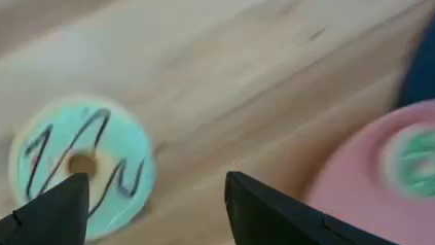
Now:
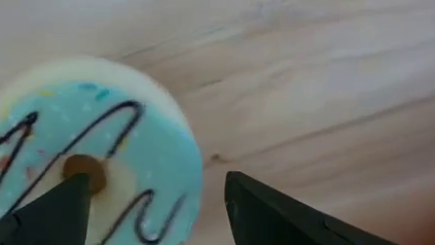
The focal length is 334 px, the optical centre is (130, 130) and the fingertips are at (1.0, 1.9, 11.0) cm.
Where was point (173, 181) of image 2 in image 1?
[134, 154]
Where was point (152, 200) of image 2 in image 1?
[125, 167]
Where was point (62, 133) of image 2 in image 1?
[66, 136]
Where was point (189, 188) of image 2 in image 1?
[145, 157]
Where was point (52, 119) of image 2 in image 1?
[60, 129]
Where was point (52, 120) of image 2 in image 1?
[60, 129]
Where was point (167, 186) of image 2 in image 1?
[131, 158]
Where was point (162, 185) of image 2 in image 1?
[129, 157]
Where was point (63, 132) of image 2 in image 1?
[67, 135]
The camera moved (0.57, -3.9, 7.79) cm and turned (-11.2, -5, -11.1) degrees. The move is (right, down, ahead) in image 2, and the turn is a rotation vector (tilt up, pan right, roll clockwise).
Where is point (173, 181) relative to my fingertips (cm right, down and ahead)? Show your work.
Match in image 1: (134, 154)
Lens distortion: small
Corrected for the turn = (134, 154) rotated by (11.2, 5, 11.1) degrees = (165, 92)
Shift in y = 92 - 181 = -89 px
Pixels from centre = 92 - 130 = -38 px
Depth = (focal length * move down - pixels from centre * move ahead) / shift = (334 * (-3.9) - (-38) * 7.79) / (-89) = (-1302.6 - (-296.02)) / (-89) = -1006.58 / (-89) = 11.3 cm
Right of the camera = (x - centre x) * depth / focal length = (173 - 130) * 11.3 / 334 = 1.5 cm
Down from the camera = (y - centre y) * depth / focal length = (181 - 130) * 11.3 / 334 = 1.7 cm
From the fingertips = (right, down, depth) - fingertips = (1.5, 1.7, 11.3) - (1.0, 1.9, 11.0) = (0.5, -0.2, 0.3) cm
Would the fingertips close on that exact spot? yes
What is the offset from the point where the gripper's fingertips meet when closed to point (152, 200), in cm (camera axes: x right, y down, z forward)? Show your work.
Match in image 1: (125, 167)
Lens distortion: small
Corrected for the turn = (125, 167) rotated by (11.2, 5, 11.1) degrees = (153, 103)
Shift in y = 103 - 200 = -97 px
Pixels from centre = 103 - 130 = -27 px
Depth = (focal length * move down - pixels from centre * move ahead) / shift = (334 * (-3.9) - (-27) * 7.79) / (-97) = (-1302.6 - (-210.33)) / (-97) = -1092.27 / (-97) = 11.3 cm
Right of the camera = (x - centre x) * depth / focal length = (152 - 130) * 11.3 / 334 = 0.7 cm
Down from the camera = (y - centre y) * depth / focal length = (200 - 130) * 11.3 / 334 = 2.4 cm
From the fingertips = (right, down, depth) - fingertips = (0.7, 2.4, 11.3) - (1.0, 1.9, 11.0) = (-0.3, 0.5, 0.3) cm
Would the fingertips close on that exact spot? yes
